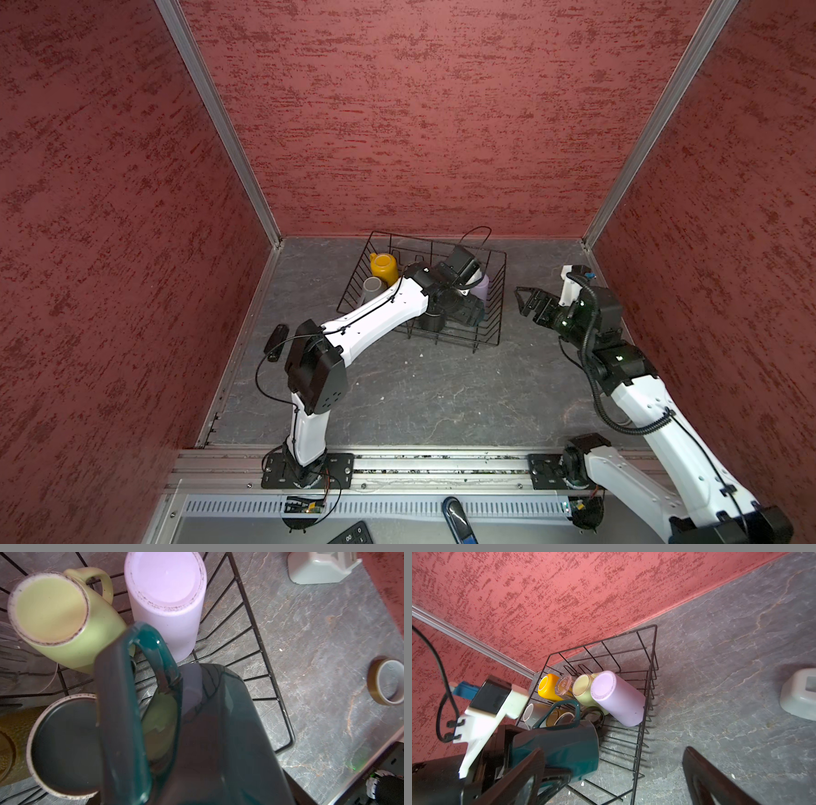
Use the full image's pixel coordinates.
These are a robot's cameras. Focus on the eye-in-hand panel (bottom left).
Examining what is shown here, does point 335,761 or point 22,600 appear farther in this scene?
point 335,761

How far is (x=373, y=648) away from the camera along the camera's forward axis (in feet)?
1.129

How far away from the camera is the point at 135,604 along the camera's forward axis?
11.7cm

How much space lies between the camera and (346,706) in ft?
1.059

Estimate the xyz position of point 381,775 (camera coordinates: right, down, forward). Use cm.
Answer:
(34.2, 17.4, 30.5)

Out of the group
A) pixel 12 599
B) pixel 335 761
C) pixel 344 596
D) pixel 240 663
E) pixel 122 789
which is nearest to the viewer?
pixel 122 789

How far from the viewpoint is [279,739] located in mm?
292

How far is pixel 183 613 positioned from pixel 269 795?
0.370 ft

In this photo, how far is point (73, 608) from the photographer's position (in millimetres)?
125

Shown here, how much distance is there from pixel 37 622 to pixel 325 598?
1.469ft

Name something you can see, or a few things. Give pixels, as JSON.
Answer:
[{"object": "glossy teal ceramic mug", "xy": [218, 736]}]

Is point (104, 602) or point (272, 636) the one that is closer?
point (104, 602)

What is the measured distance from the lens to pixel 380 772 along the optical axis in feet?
1.018

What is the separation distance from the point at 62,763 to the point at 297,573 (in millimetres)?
421

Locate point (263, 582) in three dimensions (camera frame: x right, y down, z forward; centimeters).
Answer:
(11.7, -17.2, 30.6)

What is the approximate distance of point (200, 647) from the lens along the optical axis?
27.5 cm

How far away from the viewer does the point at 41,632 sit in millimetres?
119
